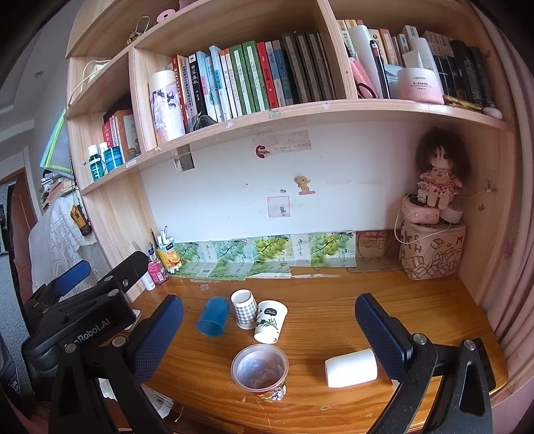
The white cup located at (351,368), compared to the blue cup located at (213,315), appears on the right side in the image.
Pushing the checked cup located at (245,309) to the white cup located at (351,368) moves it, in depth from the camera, closer
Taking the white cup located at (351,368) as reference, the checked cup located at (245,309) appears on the left side in the photo.
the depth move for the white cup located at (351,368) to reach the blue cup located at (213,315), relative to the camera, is farther
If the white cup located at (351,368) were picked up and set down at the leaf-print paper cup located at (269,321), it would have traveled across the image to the left.
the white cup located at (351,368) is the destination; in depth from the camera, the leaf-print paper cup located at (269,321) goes closer
